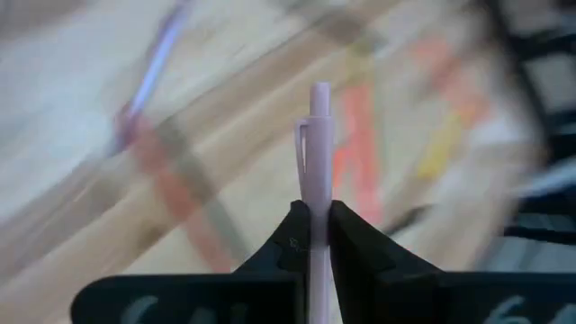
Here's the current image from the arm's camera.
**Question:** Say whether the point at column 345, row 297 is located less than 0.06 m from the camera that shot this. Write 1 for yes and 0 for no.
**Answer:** 0

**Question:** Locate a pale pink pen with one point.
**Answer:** column 315, row 135

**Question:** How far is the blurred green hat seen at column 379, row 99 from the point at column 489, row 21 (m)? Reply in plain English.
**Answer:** I'd need a view that shows the blurred green hat, and this one doesn't.

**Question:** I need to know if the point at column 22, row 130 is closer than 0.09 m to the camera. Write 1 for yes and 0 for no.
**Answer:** 0

